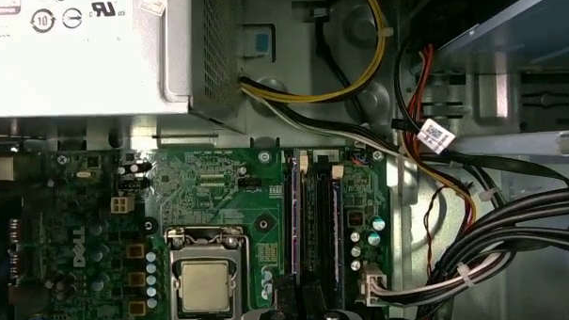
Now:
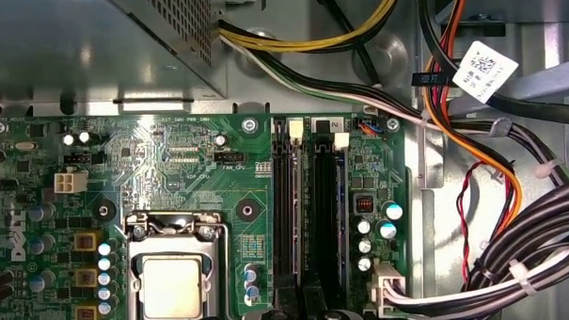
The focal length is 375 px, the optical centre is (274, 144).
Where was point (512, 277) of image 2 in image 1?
[459, 274]
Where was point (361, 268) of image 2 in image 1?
[353, 269]
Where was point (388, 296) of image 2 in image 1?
[374, 290]
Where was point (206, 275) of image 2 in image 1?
[232, 275]
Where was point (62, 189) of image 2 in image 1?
[117, 210]
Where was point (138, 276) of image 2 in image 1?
[178, 277]
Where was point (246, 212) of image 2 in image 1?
[263, 225]
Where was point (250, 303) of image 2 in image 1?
[266, 297]
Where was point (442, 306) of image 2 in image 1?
[412, 296]
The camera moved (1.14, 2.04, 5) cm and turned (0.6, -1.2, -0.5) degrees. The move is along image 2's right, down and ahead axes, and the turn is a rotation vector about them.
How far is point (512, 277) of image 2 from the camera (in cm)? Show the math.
In image 1: (459, 274)
Lens distortion: small
Without the rotation = (459, 274) rotated by (-0.6, 1.2, 0.5) degrees = (468, 281)
Parallax in x = 468 - 512 = -44 px
Pixels from centre = 468 - 274 = 194 px
Depth = (focal length · move right - pixels from centre · move ahead) / parallax = (375 · 1.14 - 194 · 5) / (-44) = (427.5 - 970) / (-44) = -542.5 / (-44) = 12.3 cm
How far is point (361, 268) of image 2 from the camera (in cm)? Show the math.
In image 1: (353, 269)
Lens distortion: small
Without the rotation = (353, 269) rotated by (-0.6, 1.2, 0.5) degrees = (360, 275)
Parallax in y = 275 - 268 = 7 px, too small to triangulate
Depth by eye ≈ 17.6 cm
